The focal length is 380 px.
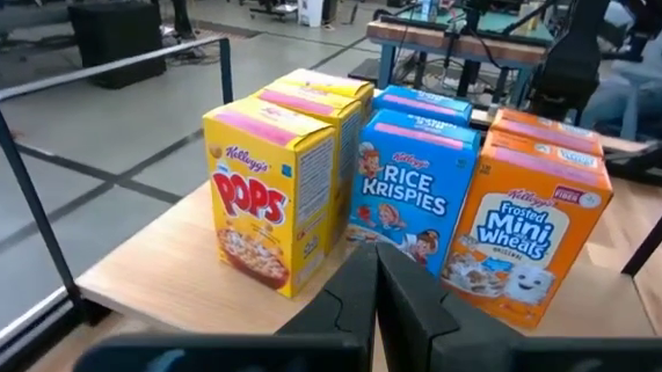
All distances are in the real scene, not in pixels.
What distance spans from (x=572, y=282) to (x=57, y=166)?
8.026ft

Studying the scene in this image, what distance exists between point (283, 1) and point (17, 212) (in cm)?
501.1

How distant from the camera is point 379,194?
0.25m

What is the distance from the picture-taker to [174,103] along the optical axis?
9.653 ft

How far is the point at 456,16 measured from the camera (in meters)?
1.70

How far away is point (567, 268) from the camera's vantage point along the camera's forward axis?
8.79 inches

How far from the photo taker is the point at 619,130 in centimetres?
167.3

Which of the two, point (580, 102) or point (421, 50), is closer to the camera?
point (580, 102)

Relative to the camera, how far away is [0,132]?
20.6cm

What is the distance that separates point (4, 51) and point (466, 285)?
155.22 inches

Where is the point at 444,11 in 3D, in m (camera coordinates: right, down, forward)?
(0.550, -0.846, 1.809)

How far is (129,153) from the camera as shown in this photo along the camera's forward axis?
7.395ft

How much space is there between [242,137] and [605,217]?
482 mm

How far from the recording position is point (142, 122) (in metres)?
2.62

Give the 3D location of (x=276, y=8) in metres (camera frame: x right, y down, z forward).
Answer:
(-0.789, -2.573, 5.530)

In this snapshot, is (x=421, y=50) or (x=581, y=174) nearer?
(x=581, y=174)

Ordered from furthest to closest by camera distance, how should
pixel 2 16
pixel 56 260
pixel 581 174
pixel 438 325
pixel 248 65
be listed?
pixel 248 65 > pixel 2 16 > pixel 56 260 > pixel 581 174 > pixel 438 325

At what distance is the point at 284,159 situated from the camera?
0.21 metres

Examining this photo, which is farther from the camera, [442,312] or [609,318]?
[609,318]

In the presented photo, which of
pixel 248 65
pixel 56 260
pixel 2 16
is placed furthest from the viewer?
pixel 248 65

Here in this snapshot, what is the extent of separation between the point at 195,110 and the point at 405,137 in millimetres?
2903

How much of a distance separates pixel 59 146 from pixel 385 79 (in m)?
1.93

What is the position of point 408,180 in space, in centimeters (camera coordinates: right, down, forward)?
(5.0, -0.4, 23.8)
